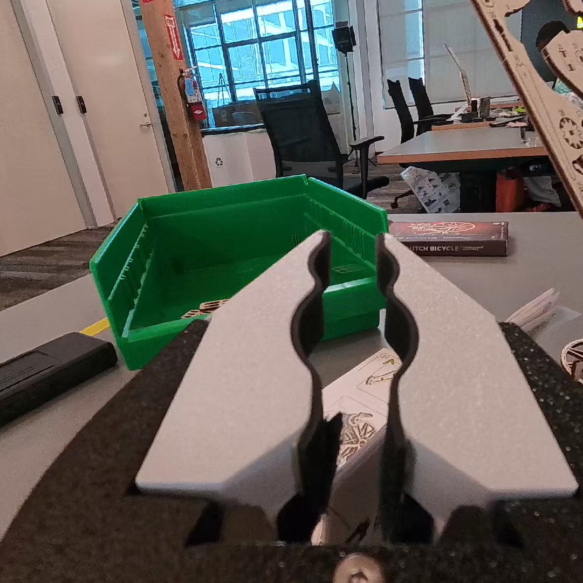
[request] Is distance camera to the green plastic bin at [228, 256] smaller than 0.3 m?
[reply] no
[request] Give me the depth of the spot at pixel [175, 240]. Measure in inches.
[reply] About 22.6 in from the camera.
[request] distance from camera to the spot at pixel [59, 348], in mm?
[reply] About 387 mm from the camera.
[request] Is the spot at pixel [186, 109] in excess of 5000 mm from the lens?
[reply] no
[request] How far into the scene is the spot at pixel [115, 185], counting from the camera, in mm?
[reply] 4790 mm, roughly.
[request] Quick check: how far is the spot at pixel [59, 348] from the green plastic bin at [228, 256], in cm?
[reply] Estimated: 25.0 cm.
